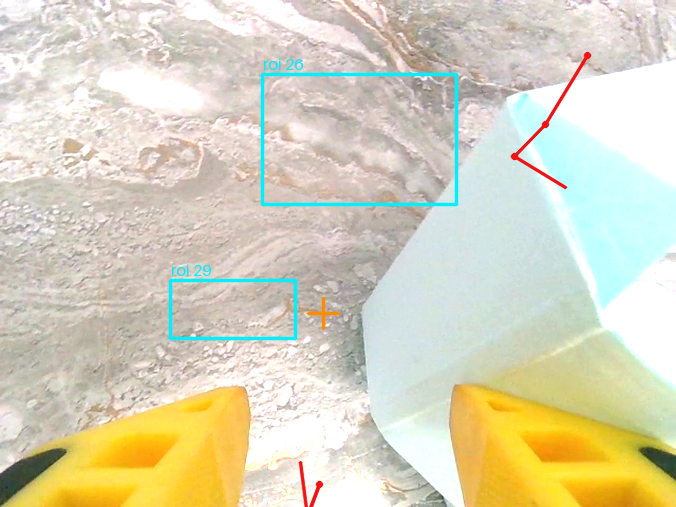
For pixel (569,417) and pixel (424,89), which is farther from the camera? Pixel (424,89)
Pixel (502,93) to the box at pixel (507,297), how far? 17.8 cm
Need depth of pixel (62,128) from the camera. 13.4 cm
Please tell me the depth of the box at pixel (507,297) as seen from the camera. 8.0 cm
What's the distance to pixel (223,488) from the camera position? 7.6 cm
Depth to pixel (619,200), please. 6.7 cm
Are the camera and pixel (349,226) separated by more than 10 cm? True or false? True
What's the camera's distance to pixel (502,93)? 22.1 cm
